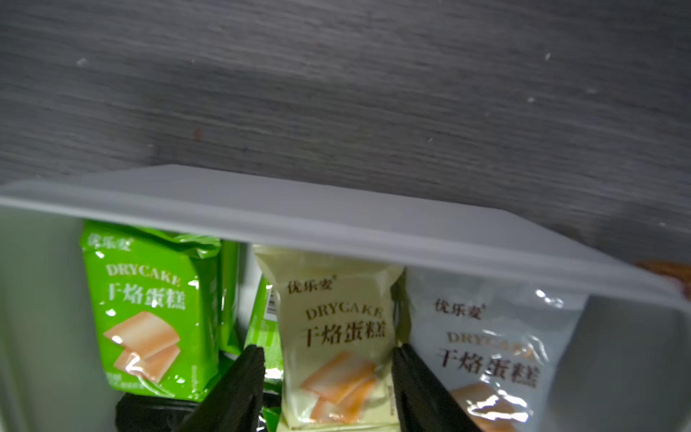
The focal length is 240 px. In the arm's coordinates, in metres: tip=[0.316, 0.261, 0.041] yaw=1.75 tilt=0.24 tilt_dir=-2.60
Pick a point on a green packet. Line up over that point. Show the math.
Green packet: at (150, 310)
Spot straight below the gripper: (337, 355)
Offset right in the picture: about -0.068 m
Offset up in the picture: about 0.018 m
Picture right, in the arm's axes = (cos(yaw), sin(yaw)) = (cos(1.75), sin(1.75)) = (-0.178, 0.984)
Picture up, in the arm's axes = (-sin(yaw), cos(yaw)) = (-0.984, -0.178)
Move = offset right * picture right + offset up * picture up = -0.068 * (-0.178, 0.984) + 0.018 * (-0.984, -0.178) = (-0.006, -0.070) m
Goal = tip + move = (0.316, 0.261) + (-0.006, -0.070) = (0.310, 0.191) m
Distance to move = sqrt((-0.006)^2 + (-0.070)^2) = 0.070 m
Lined up to begin with (within 0.02 m)? 0.070 >= 0.02, so no
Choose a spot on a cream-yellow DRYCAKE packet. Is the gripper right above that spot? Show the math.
Cream-yellow DRYCAKE packet: at (336, 329)
Spot straight below the gripper: (337, 355)
Offset right in the picture: about 0.001 m
Offset up in the picture: about 0.021 m
Picture right, in the arm's axes = (cos(yaw), sin(yaw)) = (cos(1.75), sin(1.75)) = (-0.178, 0.984)
Picture up, in the arm's axes = (-sin(yaw), cos(yaw)) = (-0.984, -0.178)
Move = offset right * picture right + offset up * picture up = 0.001 * (-0.178, 0.984) + 0.021 * (-0.984, -0.178) = (-0.021, -0.003) m
Goal = tip + move = (0.316, 0.261) + (-0.021, -0.003) = (0.295, 0.258) m
Distance to move = sqrt((-0.021)^2 + (-0.003)^2) = 0.021 m
Lined up (within 0.02 m)? 0.021 >= 0.02, so no
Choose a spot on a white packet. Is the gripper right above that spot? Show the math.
White packet: at (493, 355)
Spot straight below the gripper: (337, 355)
Offset right in the picture: about 0.055 m
Offset up in the picture: about 0.009 m
Picture right, in the arm's axes = (cos(yaw), sin(yaw)) = (cos(1.75), sin(1.75)) = (-0.178, 0.984)
Picture up, in the arm's axes = (-sin(yaw), cos(yaw)) = (-0.984, -0.178)
Move = offset right * picture right + offset up * picture up = 0.055 * (-0.178, 0.984) + 0.009 * (-0.984, -0.178) = (-0.019, 0.053) m
Goal = tip + move = (0.316, 0.261) + (-0.019, 0.053) = (0.297, 0.314) m
Distance to move = sqrt((-0.019)^2 + 0.053^2) = 0.056 m
Lined up (within 0.02 m)? 0.056 >= 0.02, so no
